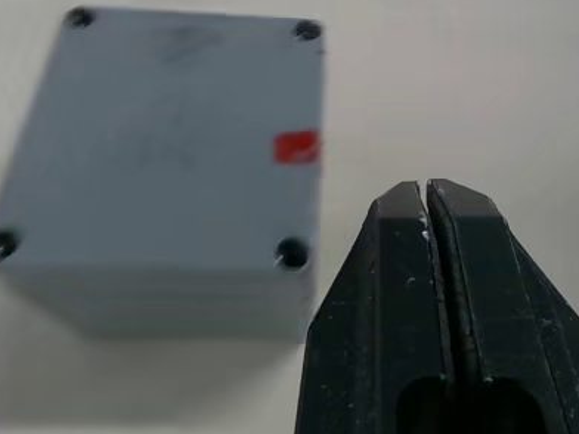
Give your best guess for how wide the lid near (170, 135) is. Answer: I'd estimate 69 mm.
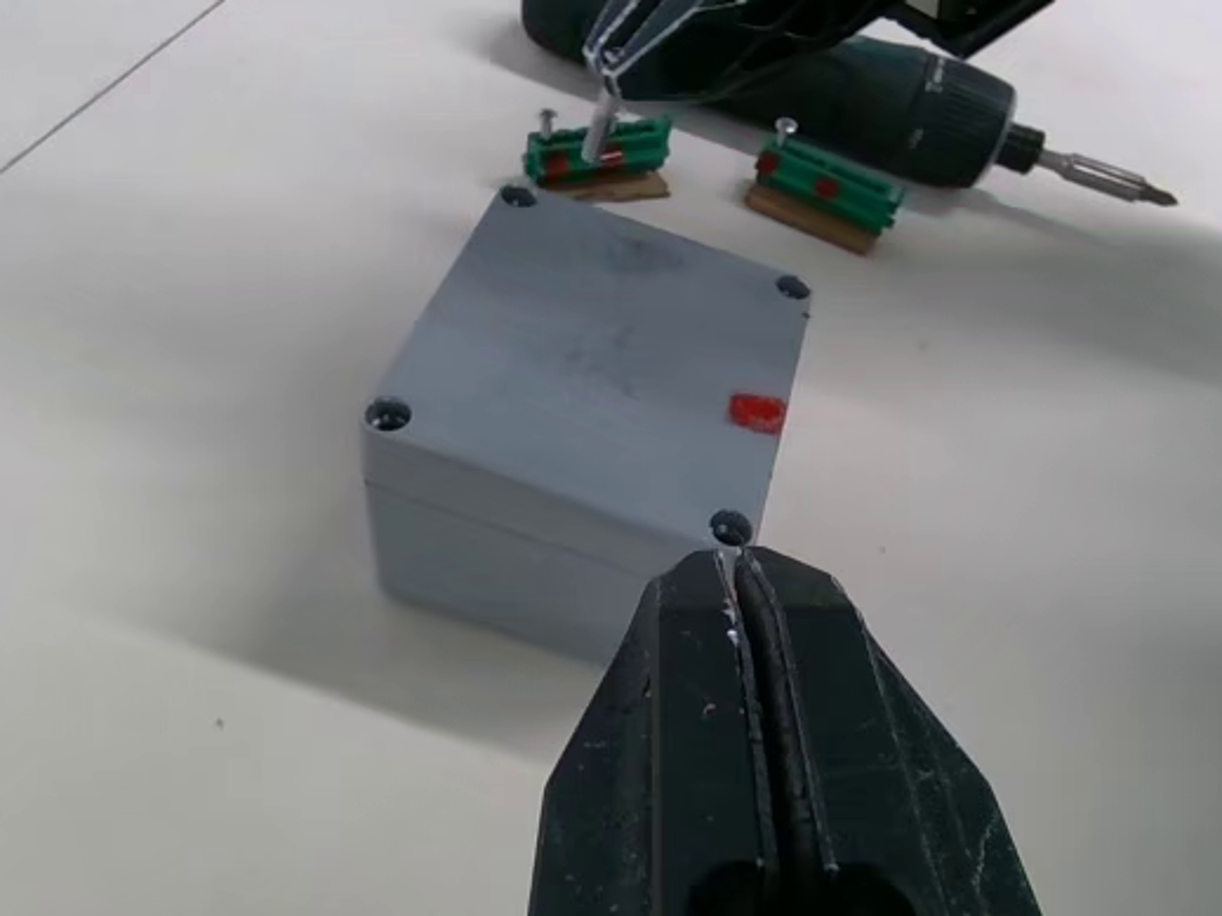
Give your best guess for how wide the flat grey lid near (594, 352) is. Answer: I'd estimate 66 mm.
